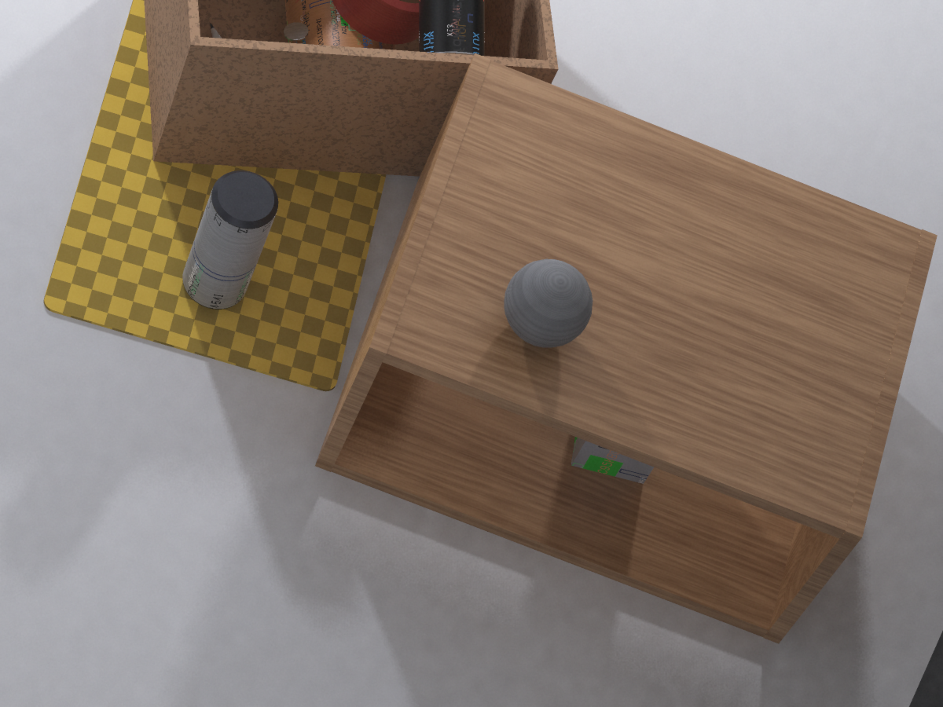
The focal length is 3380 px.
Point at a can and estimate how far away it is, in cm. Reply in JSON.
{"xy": [229, 239], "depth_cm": 263.1}
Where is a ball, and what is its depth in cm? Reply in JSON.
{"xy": [548, 303], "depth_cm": 250.6}
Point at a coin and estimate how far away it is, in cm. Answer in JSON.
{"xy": [295, 31], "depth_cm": 279.0}
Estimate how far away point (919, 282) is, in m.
2.679
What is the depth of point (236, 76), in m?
2.684
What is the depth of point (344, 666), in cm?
260.1
